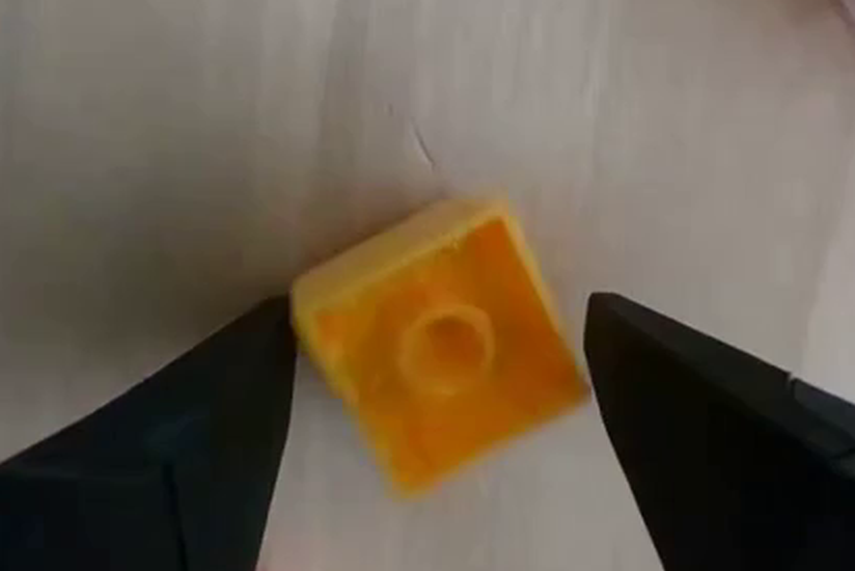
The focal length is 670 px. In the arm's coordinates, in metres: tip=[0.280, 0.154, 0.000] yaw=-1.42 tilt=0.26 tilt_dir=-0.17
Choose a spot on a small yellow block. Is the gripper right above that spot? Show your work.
Small yellow block: at (436, 343)
Spot straight below the gripper: (441, 339)
Error right in the picture ~ -0.003 m
Error up in the picture ~ 0.003 m
Picture right, in the arm's axes = (cos(yaw), sin(yaw)) = (cos(-1.42), sin(-1.42)) = (0.150, -0.989)
Picture up, in the arm's axes = (-sin(yaw), cos(yaw)) = (0.989, 0.150)
Move = error right * picture right + error up * picture up = -0.003 * (0.150, -0.989) + 0.003 * (0.989, 0.150) = (0.003, 0.003) m
Target = tip + move = (0.280, 0.154) + (0.003, 0.003) = (0.283, 0.157) m
Distance to move = sqrt(0.003**2 + 0.003**2) = 0.004 m
Lined up (within 0.02 m)? 0.004 < 0.02, so yes
